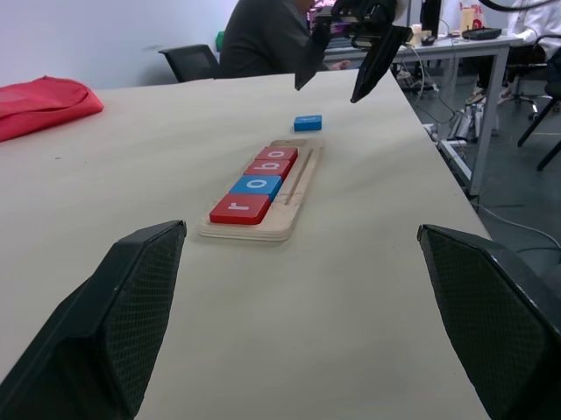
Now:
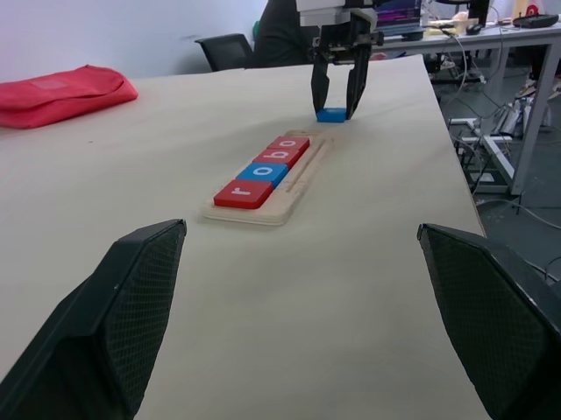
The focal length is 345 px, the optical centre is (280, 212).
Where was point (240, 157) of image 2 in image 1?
[227, 169]
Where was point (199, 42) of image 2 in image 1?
[163, 52]
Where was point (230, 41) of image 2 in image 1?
[195, 52]
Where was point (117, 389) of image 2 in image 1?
on the gripper
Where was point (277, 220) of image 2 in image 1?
[280, 234]
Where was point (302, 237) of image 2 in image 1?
[309, 251]
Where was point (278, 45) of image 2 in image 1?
[244, 56]
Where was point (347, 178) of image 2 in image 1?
[341, 188]
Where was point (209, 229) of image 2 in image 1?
[208, 248]
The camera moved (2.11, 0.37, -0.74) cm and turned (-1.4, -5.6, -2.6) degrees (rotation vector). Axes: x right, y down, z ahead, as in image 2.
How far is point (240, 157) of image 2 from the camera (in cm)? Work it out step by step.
Match in image 1: (227, 169)
Lens distortion: small
With the camera's turn undone = (227, 169) rotated by (1.4, 5.6, 2.6) degrees = (263, 159)
Disparity in x = 263 - 240 = 23 px
Pixels from centre = 263 - 280 = -17 px
Depth = (focal length · move right - pixels from centre · move ahead) / disparity = (345 · 2.11 - (-17) · (-0.74)) / 23 = (727.95 - 12.58) / 23 = 715.37 / 23 = 31.1 cm
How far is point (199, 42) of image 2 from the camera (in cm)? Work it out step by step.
Match in image 1: (163, 52)
Lens distortion: small
With the camera's turn undone = (163, 52) rotated by (1.4, 5.6, 2.6) degrees = (206, 42)
Disparity in x = 206 - 199 = 7 px, too small to triangulate
Estimated depth ≈ 105.4 cm
